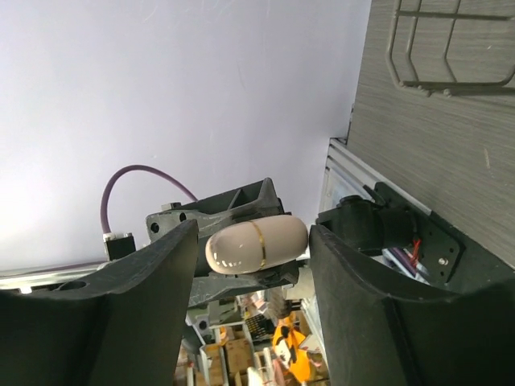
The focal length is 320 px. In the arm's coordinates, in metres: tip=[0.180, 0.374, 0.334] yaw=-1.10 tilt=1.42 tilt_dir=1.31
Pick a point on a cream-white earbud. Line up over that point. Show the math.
Cream-white earbud: at (247, 247)
Spot straight below the gripper: right of the picture
Gap right in the picture ≈ 0.019 m (as if seen from straight overhead; perspective puts the point's pixel left of the landing spot)
Gap up in the picture ≈ -0.002 m
Picture right, in the arm's axes = (cos(yaw), sin(yaw)) = (cos(-1.10), sin(-1.10)) = (0.454, -0.891)
Picture up, in the arm's axes = (-sin(yaw), cos(yaw)) = (0.891, 0.454)
Move = gap right * picture right + gap up * picture up = 0.019 * (0.454, -0.891) + (-0.002) * (0.891, 0.454) = (0.007, -0.018) m
New position = tip + move = (0.180, 0.374) + (0.007, -0.018) = (0.187, 0.356) m
Distance to move = sqrt(0.007^2 + (-0.018)^2) = 0.019 m
Lined up before moving (within 0.02 m)? 0.019 < 0.02, so yes
